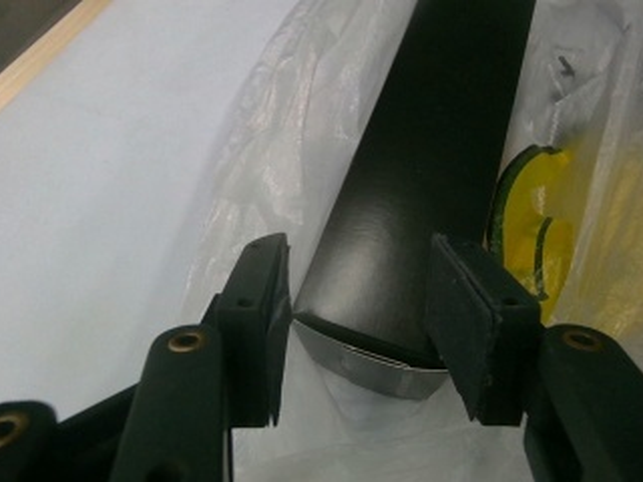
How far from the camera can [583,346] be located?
6.6cm

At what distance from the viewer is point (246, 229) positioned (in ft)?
0.671

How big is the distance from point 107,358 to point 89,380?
0.011 meters

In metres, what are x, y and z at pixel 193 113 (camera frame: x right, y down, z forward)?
(-0.072, -0.072, 0.242)

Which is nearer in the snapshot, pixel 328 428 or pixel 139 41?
pixel 328 428

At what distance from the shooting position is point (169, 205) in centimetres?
21.5

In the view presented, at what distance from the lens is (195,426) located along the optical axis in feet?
0.175

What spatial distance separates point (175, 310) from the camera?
7.47 inches

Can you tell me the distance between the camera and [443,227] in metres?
0.141

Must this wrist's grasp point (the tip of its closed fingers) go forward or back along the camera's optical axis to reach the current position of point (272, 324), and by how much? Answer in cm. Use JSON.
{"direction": "back", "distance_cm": 3.2}

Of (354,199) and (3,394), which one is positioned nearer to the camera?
(354,199)

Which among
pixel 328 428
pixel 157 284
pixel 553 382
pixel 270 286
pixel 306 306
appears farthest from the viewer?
pixel 157 284

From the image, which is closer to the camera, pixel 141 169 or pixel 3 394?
pixel 3 394

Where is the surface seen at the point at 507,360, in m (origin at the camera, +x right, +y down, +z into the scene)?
(0.030, 0.019, 0.071)

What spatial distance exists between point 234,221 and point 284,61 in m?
0.109

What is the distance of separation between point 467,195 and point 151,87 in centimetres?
19.9

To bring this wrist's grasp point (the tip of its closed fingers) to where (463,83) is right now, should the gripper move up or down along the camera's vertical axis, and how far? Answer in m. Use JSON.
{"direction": "up", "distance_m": 0.069}

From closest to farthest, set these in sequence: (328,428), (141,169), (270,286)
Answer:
(270,286), (328,428), (141,169)

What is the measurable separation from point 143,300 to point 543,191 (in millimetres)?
181

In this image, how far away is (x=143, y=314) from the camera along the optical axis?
0.623 ft

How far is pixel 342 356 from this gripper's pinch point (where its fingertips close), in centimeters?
4.3

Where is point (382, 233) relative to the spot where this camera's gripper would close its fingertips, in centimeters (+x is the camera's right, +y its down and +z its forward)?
(1.1, -0.9, 3.1)

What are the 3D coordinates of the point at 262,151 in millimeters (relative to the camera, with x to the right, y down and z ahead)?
(-31, -46, 225)

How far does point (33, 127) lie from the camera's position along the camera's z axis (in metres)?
0.250

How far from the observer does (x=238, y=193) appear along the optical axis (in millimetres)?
215

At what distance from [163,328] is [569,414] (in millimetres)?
165

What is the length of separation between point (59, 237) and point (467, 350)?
0.206 meters
